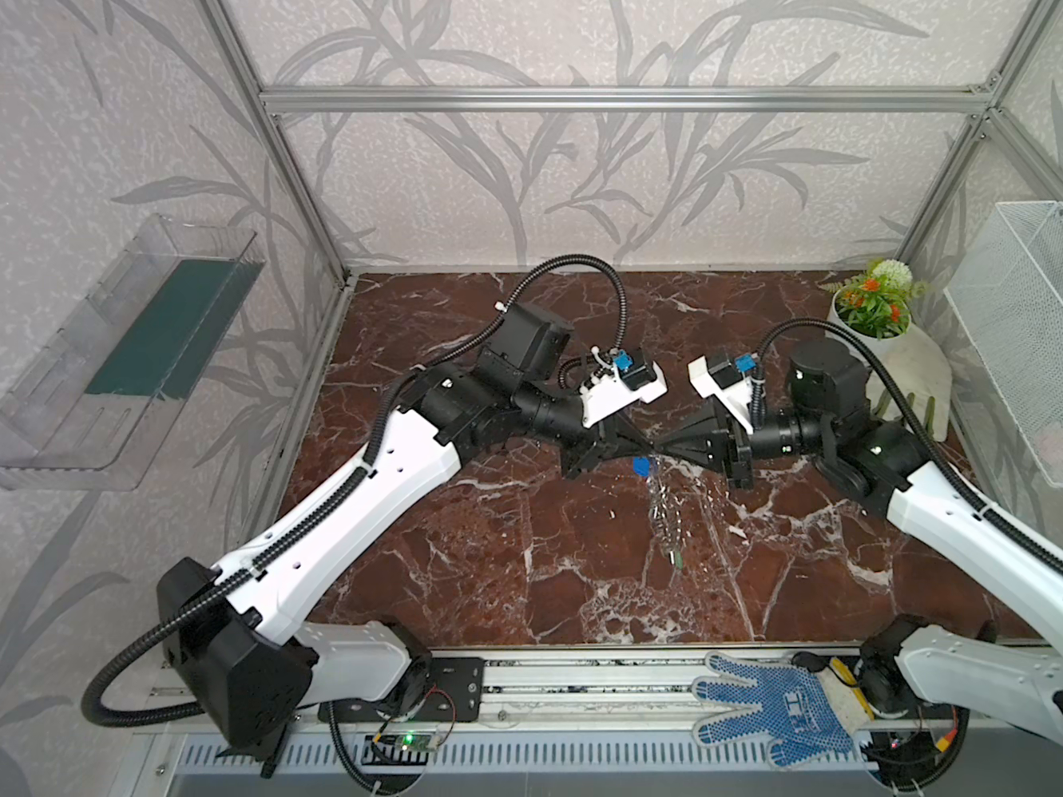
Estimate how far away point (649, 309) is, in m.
1.184
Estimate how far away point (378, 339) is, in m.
1.136
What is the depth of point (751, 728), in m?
0.719
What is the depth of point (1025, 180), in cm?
88.8
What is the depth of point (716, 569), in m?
0.856
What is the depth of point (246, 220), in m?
0.975
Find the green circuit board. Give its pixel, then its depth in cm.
(413, 740), 71.7 cm
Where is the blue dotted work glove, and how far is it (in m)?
(820, 715), 0.718 m
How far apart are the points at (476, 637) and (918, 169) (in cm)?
109.4
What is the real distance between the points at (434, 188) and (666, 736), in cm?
95.5
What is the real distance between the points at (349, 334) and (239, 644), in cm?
83.0
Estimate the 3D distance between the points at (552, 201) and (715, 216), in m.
0.331
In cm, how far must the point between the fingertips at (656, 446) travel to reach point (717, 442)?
7.4
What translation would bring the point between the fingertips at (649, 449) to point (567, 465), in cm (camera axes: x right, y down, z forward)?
-9.1, 0.5, -5.7
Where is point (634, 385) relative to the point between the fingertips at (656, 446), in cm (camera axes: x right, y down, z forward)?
-3.0, -7.8, -8.1
